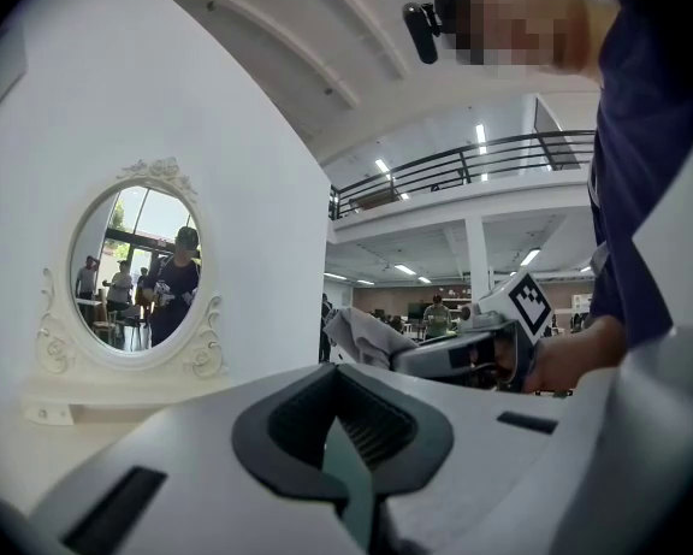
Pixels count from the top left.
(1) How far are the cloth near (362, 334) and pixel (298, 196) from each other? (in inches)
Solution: 36.2
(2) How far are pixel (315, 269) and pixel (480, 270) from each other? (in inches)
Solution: 81.8
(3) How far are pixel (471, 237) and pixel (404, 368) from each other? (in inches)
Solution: 100.4
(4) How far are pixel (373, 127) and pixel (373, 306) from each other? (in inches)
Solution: 202.3
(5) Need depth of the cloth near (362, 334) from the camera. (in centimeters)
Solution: 17.9
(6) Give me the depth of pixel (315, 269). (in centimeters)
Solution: 102.7
